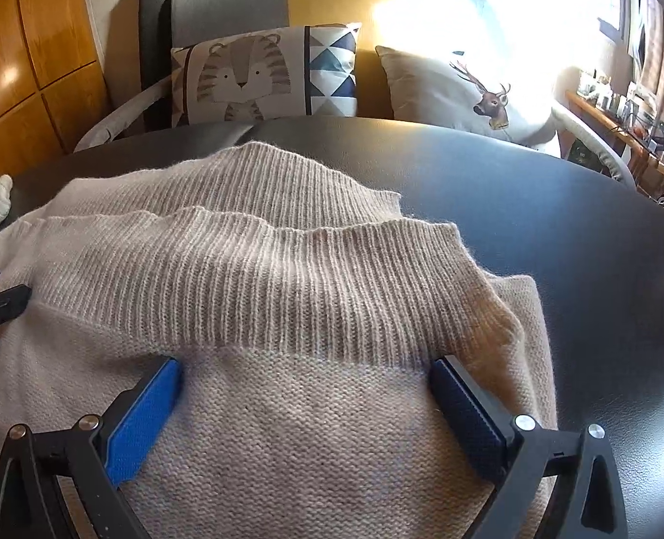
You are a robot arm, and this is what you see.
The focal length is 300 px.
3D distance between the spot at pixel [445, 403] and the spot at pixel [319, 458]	0.046m.
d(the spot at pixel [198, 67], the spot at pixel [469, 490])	0.882m.
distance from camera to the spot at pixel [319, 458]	0.078m.
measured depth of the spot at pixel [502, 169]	0.265m.
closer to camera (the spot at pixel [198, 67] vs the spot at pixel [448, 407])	The spot at pixel [448, 407].
